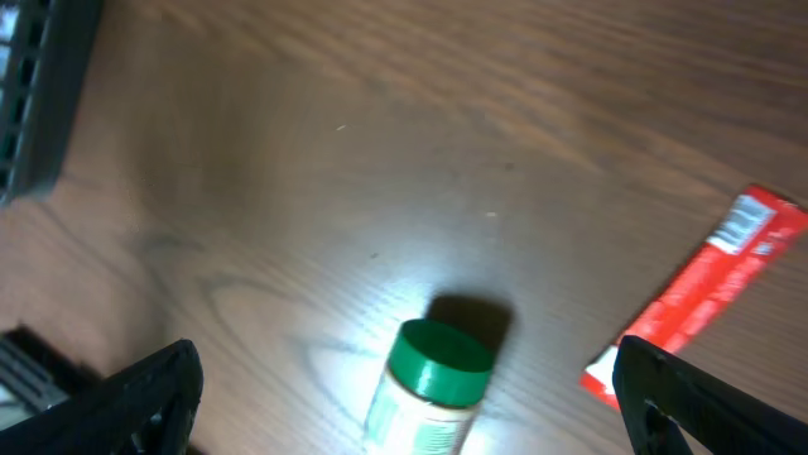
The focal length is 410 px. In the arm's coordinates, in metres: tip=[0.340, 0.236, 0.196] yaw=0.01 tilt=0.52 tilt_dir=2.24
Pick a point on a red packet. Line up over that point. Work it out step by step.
Red packet: at (764, 223)
Spot straight below the gripper: (498, 270)
Offset right in the picture ≈ 0.148 m
Offset up in the picture ≈ 0.036 m
Picture right, in the arm's axes = (cos(yaw), sin(yaw)) = (cos(0.01), sin(0.01)) = (1.000, 0.010)
Picture up, in the arm's axes = (-sin(yaw), cos(yaw)) = (-0.010, 1.000)
Move = offset right × picture right + offset up × picture up = 0.148 × (1.000, 0.010) + 0.036 × (-0.010, 1.000) = (0.148, 0.037) m
Target = tip + move = (0.340, 0.236) + (0.148, 0.037) = (0.488, 0.273) m
Length of the move = √(0.148² + 0.037²) = 0.153 m
Lined up before moving (within 0.02 m)? 0.153 ≥ 0.02, so no
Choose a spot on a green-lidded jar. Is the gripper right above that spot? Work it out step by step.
Green-lidded jar: at (436, 374)
Spot straight below the gripper: (498, 270)
Offset right in the picture ≈ -0.029 m
Offset up in the picture ≈ -0.056 m
Picture right, in the arm's axes = (cos(yaw), sin(yaw)) = (cos(0.01), sin(0.01)) = (1.000, 0.010)
Picture up, in the arm's axes = (-sin(yaw), cos(yaw)) = (-0.010, 1.000)
Move = offset right × picture right + offset up × picture up = -0.029 × (1.000, 0.010) + (-0.056) × (-0.010, 1.000) = (-0.028, -0.056) m
Target = tip + move = (0.340, 0.236) + (-0.028, -0.056) = (0.312, 0.180) m
Length of the move = √((-0.028)² + (-0.056)²) = 0.063 m
Lined up (within 0.02 m)? 0.063 ≥ 0.02, so no
